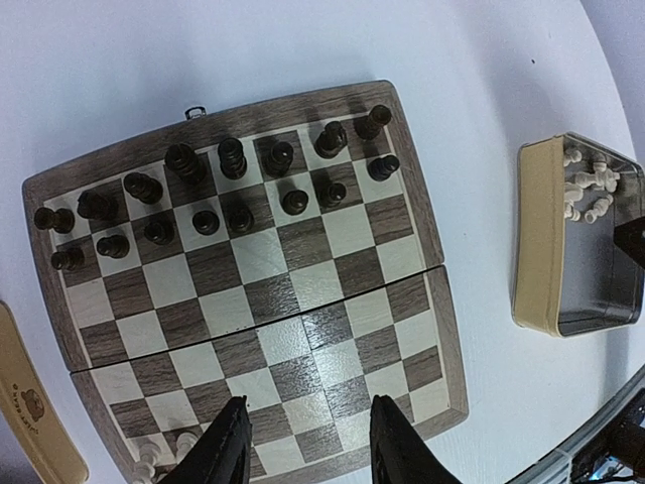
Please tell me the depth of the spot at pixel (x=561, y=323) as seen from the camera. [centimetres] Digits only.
27.6
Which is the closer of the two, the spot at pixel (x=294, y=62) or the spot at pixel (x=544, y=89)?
spot at pixel (x=294, y=62)
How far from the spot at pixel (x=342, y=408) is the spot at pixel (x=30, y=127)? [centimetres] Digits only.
33.2
